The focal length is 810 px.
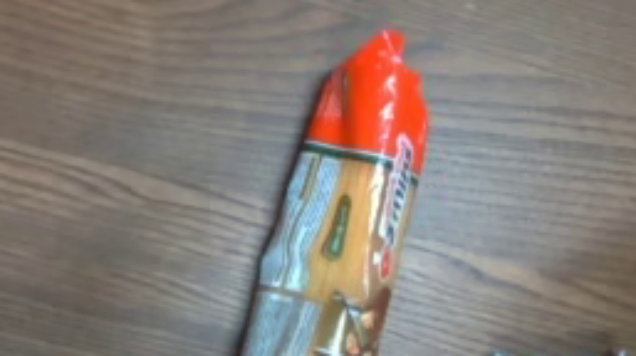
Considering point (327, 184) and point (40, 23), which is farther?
point (40, 23)

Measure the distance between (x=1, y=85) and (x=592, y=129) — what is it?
0.35m

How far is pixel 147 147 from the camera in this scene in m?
0.45

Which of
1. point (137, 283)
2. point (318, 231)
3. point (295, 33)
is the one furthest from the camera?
point (295, 33)

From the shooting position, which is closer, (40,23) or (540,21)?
(40,23)

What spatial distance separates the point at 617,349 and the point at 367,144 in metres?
0.20

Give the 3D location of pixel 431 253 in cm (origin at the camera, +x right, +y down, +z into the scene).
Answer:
(6.6, 4.3, 46.5)

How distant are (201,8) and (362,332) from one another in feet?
0.68

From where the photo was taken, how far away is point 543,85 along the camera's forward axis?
0.49 meters

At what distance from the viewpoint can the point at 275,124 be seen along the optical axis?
18.30 inches

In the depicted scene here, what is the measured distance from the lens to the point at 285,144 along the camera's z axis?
1.521 feet

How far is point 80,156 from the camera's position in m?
0.45

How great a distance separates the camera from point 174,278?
44.6 cm

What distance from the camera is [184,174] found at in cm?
45.5

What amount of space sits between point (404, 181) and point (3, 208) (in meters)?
0.21

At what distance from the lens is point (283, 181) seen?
460mm

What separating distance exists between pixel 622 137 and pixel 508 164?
0.256 feet

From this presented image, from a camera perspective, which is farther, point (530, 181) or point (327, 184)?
point (530, 181)

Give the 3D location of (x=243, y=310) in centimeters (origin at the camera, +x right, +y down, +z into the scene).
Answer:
(-3.9, 7.1, 44.8)

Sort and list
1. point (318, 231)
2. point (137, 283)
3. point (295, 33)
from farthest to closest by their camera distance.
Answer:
point (295, 33), point (137, 283), point (318, 231)

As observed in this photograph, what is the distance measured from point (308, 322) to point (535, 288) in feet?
0.48

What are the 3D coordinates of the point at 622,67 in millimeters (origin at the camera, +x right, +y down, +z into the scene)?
(194, -70, 497)

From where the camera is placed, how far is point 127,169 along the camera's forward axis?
452mm
